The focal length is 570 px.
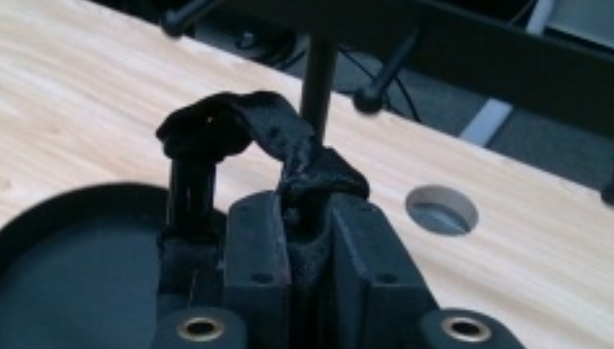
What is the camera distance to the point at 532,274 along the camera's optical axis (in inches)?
14.18

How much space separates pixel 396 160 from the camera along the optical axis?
0.431 m

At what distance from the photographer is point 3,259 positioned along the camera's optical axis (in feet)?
1.016

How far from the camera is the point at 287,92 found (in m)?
0.490

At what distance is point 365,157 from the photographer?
0.430 meters

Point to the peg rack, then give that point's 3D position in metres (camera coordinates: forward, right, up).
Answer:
[430,32], at (0.185, 0.038, 0.044)

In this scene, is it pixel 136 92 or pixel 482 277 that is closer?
pixel 482 277

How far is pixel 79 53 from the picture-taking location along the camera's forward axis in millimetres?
505

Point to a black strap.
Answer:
(256, 126)

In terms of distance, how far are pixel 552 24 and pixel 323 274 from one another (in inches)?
62.68

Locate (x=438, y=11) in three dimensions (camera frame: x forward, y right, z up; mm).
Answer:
(181, 39, 49)

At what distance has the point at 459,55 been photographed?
0.186m

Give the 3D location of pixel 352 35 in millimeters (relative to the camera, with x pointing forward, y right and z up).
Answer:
(198, 15, 47)

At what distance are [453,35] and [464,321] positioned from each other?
0.127m

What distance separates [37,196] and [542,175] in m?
0.361

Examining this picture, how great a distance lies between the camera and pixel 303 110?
234mm

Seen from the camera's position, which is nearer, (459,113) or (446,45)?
(446,45)

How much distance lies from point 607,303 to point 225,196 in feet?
0.811

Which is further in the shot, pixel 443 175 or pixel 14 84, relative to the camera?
pixel 14 84
